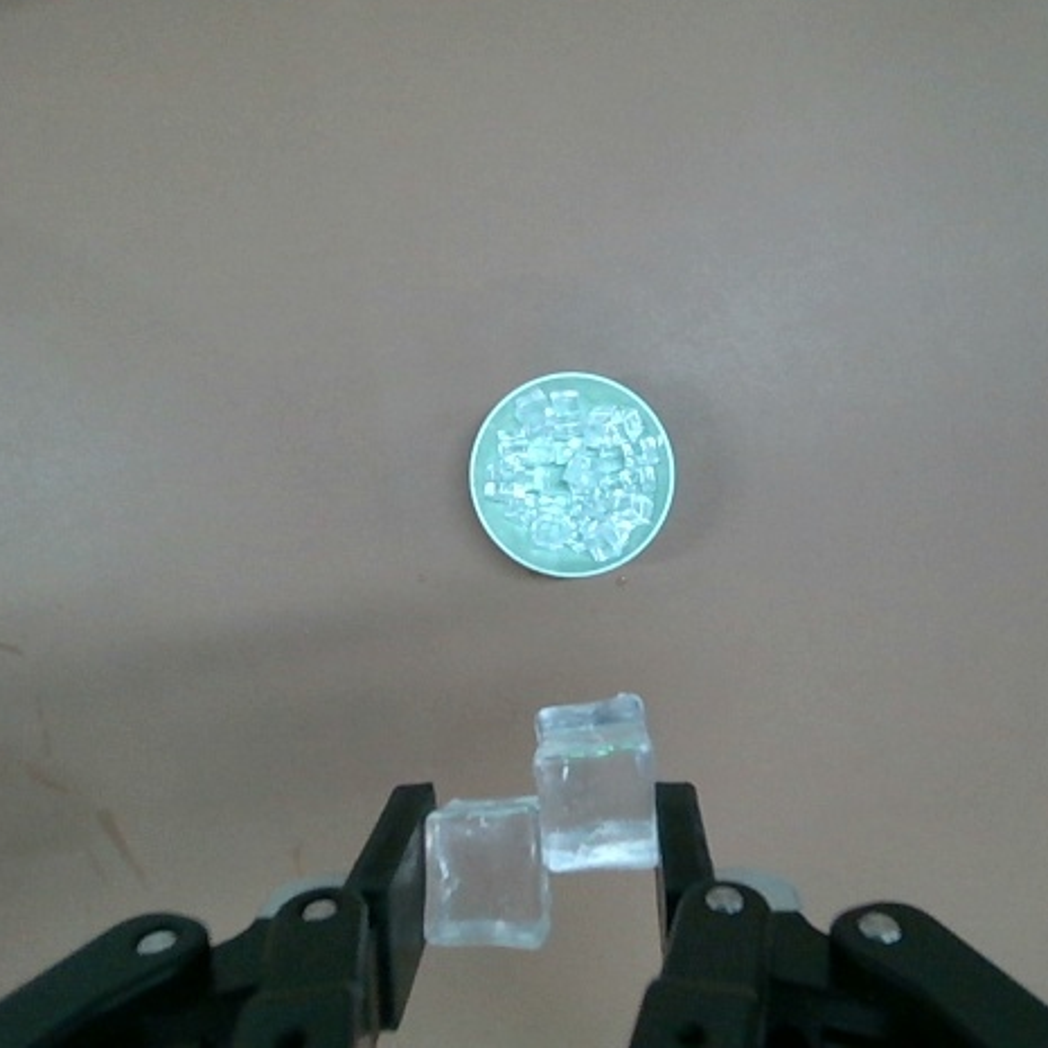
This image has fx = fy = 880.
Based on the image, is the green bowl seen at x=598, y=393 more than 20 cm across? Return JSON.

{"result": false}

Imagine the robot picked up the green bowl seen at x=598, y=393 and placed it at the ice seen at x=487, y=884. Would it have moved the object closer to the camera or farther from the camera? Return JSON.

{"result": "closer"}

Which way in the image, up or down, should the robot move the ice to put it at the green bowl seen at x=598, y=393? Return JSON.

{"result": "up"}

